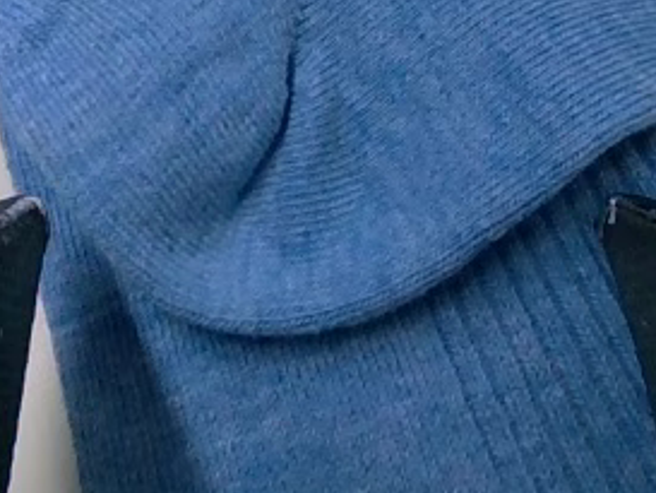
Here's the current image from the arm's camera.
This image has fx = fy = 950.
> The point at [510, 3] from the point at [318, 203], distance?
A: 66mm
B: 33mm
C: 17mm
B: 33mm
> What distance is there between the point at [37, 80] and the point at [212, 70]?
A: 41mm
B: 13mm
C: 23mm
C: 23mm
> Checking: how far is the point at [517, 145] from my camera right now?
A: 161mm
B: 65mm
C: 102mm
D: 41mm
C: 102mm
